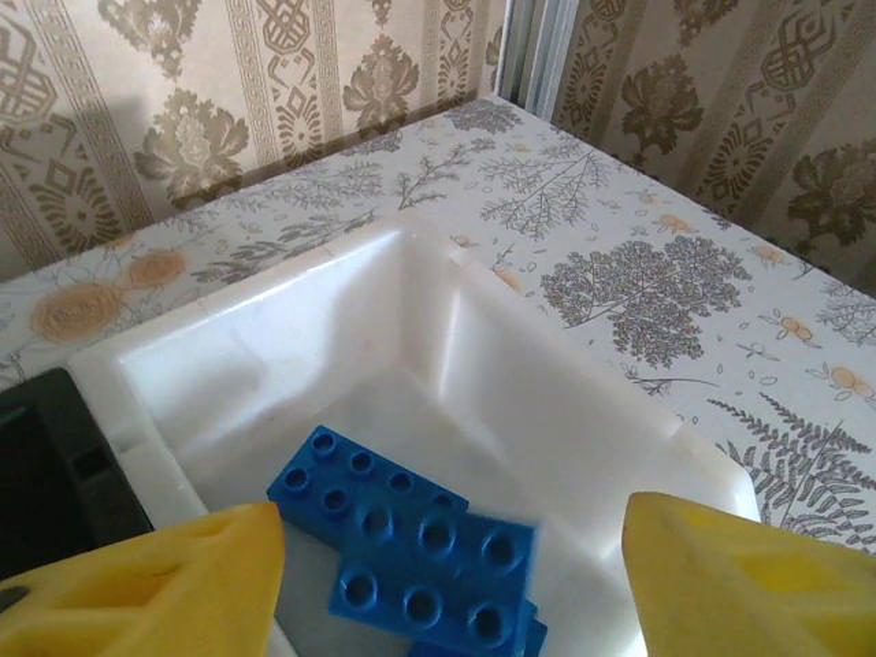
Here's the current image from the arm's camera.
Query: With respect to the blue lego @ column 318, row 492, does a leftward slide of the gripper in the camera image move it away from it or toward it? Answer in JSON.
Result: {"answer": "toward it"}
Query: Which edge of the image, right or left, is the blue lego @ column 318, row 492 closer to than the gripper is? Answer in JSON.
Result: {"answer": "left"}
